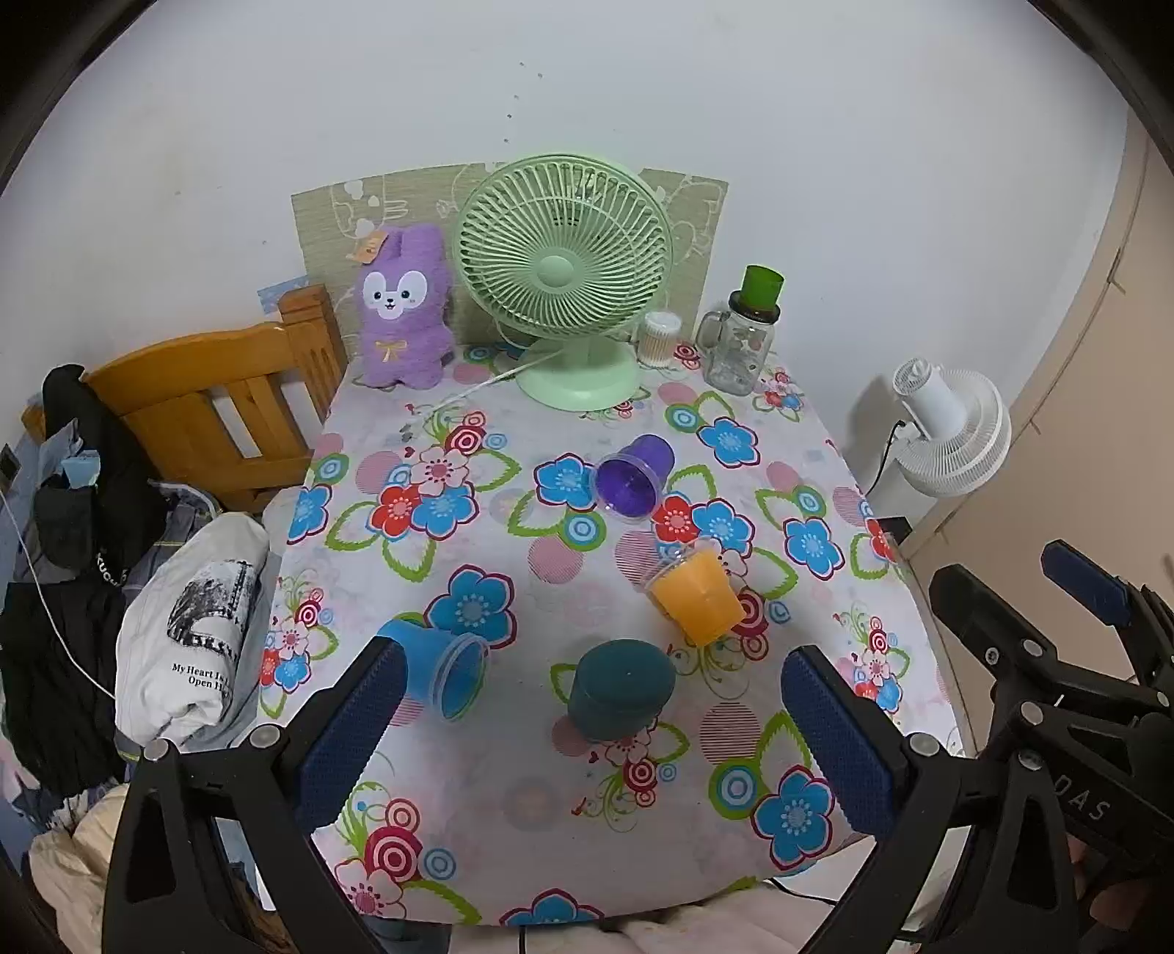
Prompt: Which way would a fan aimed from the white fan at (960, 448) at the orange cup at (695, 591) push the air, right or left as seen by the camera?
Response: left

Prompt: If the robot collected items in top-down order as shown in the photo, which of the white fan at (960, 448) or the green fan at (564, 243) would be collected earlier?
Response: the green fan

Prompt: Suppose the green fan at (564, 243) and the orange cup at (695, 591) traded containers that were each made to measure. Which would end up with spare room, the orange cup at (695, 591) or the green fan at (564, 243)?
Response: the orange cup

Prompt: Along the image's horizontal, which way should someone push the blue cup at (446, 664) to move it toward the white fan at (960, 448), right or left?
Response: right

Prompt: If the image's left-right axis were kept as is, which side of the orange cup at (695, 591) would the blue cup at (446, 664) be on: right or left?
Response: left

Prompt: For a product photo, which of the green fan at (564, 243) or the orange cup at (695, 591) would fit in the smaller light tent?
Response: the orange cup

